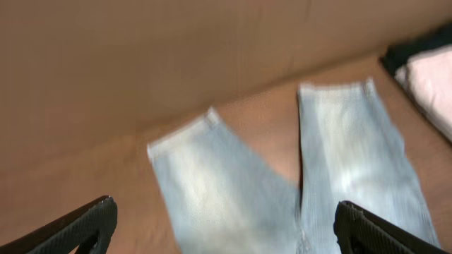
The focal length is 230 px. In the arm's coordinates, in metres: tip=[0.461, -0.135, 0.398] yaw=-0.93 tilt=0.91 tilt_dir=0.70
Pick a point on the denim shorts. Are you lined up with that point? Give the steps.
Denim shorts: pixel (241, 212)
Going straight down, the gripper lands at: (239, 232)
Offset right in the picture ≈ 0.003 m
Offset up in the picture ≈ 0.038 m
Picture right, in the arm's axes = (cos(yaw), sin(yaw)) = (cos(-0.93), sin(-0.93)) = (0.598, -0.802)
Picture up, in the arm's axes = (-sin(yaw), cos(yaw)) = (0.802, 0.598)
Move = offset right × picture right + offset up × picture up = 0.003 × (0.598, -0.802) + 0.038 × (0.802, 0.598) = (0.032, 0.020) m
Goal = tip + move = (0.461, -0.135) + (0.032, 0.020) = (0.493, -0.115) m
Distance to move = √(0.032² + 0.020²) = 0.038 m
Lined up (within 0.02 m)? 0.038 ≥ 0.02, so no
